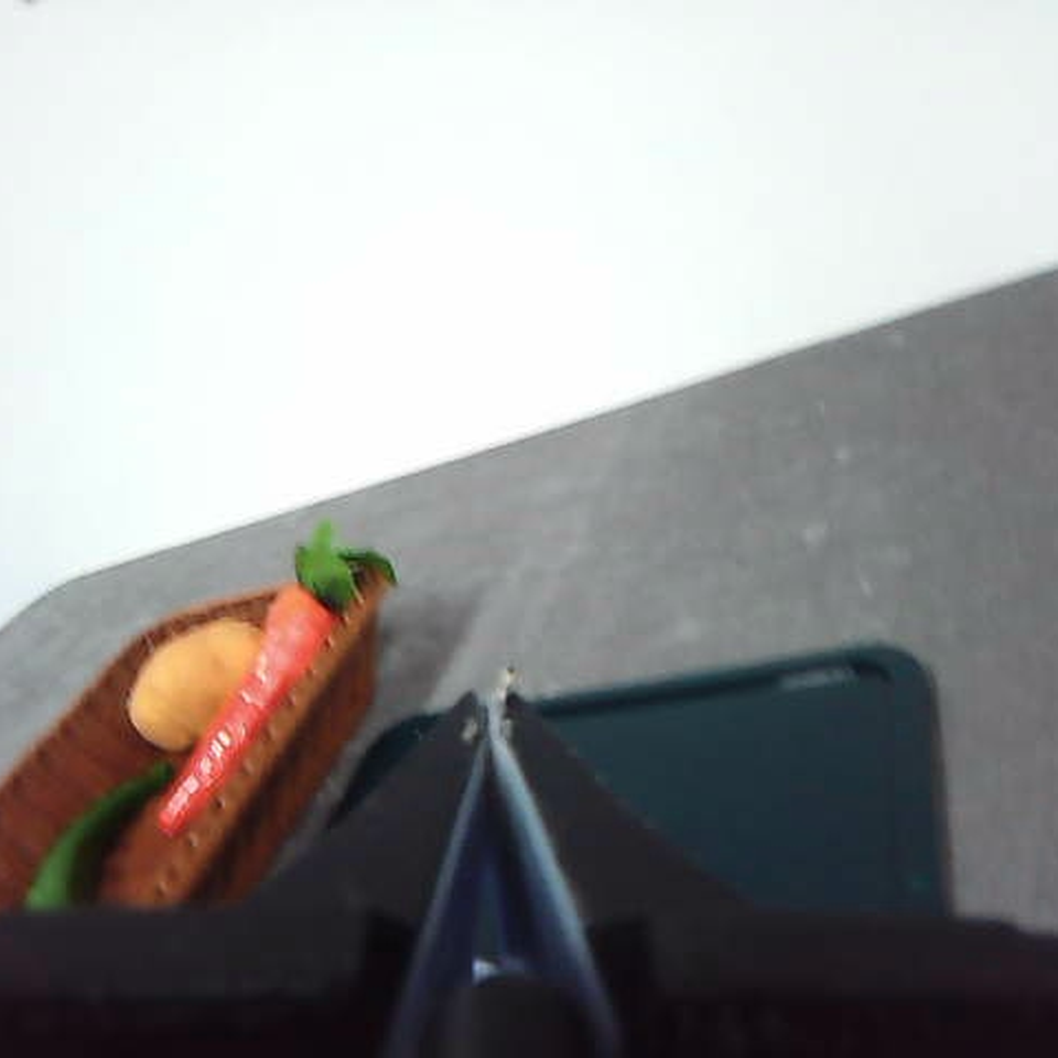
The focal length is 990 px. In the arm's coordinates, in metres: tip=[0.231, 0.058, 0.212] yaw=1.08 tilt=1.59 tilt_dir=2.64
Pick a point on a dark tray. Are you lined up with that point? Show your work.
Dark tray: at (759, 770)
Where the gripper would land, going straight down: below the picture
Error right in the picture ≈ 0.044 m
Error up in the picture ≈ 0.224 m
Picture right, in the arm's axes = (cos(yaw), sin(yaw)) = (cos(1.08), sin(1.08)) = (0.471, 0.882)
Picture up, in the arm's axes = (-sin(yaw), cos(yaw)) = (-0.882, 0.471)
Move = error right × picture right + error up × picture up = 0.044 × (0.471, 0.882) + 0.224 × (-0.882, 0.471) = (-0.177, 0.144) m
New position = tip + move = (0.231, 0.058) + (-0.177, 0.144) = (0.054, 0.202) m
Distance to move = √((-0.177)² + 0.144²) = 0.228 m
Lined up (within 0.02 m)? 0.228 ≥ 0.02, so no
